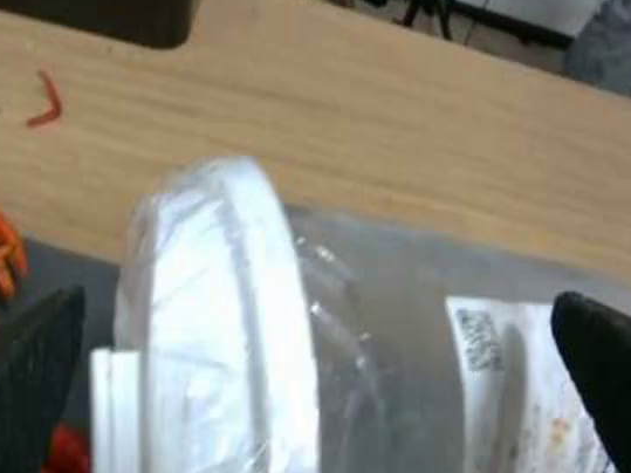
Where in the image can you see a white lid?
[232, 406]

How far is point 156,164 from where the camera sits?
0.261 m

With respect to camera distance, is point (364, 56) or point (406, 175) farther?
point (364, 56)

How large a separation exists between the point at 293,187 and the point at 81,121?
0.344 feet

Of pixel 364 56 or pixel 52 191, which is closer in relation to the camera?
pixel 52 191

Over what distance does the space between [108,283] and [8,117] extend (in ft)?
0.315

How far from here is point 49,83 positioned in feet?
0.905

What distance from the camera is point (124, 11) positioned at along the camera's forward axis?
1.014 feet

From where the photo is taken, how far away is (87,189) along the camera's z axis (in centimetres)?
24.0

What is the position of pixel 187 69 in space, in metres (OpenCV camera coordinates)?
(-0.072, -0.070, 0.317)

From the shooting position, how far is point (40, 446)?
9.6 centimetres

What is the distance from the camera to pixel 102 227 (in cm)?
22.8

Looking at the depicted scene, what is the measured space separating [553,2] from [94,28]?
2.266 metres

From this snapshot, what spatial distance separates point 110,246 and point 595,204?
25.0 cm

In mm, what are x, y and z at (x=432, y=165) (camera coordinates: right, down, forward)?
(61, -27, 308)

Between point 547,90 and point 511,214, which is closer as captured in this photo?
point 511,214

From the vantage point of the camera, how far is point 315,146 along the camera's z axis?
11.63 inches

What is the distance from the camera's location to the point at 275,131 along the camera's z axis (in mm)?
297
